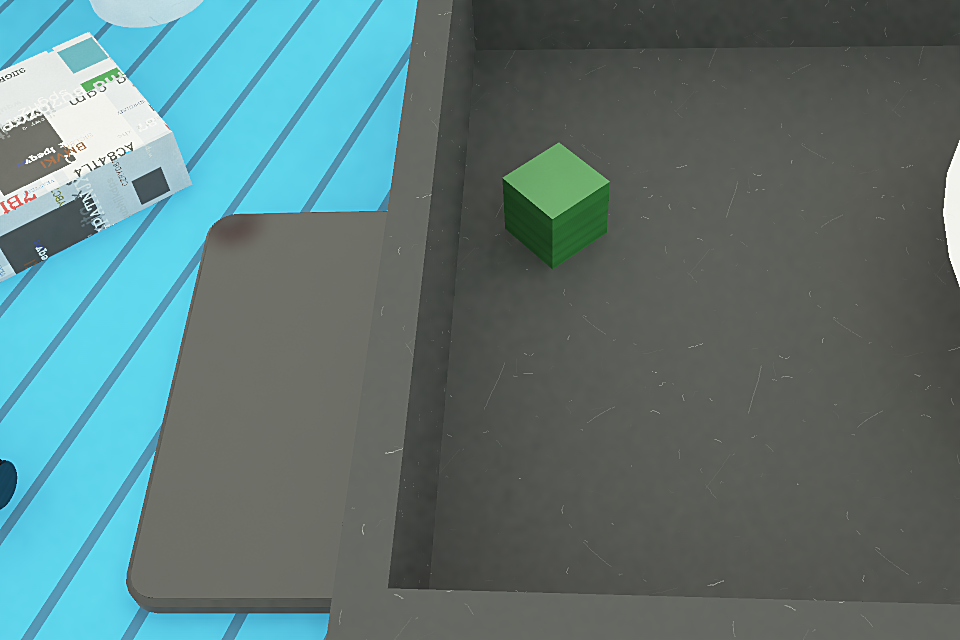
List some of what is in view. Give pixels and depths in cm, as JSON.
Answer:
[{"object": "cube", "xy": [556, 205], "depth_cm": 37.0}]

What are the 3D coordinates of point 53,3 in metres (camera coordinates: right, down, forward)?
(-0.200, -0.148, 0.506)

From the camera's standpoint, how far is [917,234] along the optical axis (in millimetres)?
387

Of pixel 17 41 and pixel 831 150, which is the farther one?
pixel 17 41

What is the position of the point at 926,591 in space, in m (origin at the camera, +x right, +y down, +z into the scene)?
(0.127, 0.077, 0.307)

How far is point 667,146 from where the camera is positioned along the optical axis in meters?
0.422

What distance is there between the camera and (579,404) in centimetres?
35.2

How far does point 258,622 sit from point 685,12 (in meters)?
0.290

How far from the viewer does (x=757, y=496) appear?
32.8 cm

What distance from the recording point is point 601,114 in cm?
43.5

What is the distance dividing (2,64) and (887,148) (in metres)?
0.378

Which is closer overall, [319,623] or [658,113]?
[319,623]

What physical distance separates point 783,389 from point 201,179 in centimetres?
23.7

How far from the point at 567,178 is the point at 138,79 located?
208 mm

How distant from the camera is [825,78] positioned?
1.445 feet

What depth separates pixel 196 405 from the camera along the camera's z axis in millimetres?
353

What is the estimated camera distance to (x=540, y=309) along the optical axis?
37.6 centimetres

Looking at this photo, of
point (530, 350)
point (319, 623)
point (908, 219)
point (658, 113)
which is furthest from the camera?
point (658, 113)
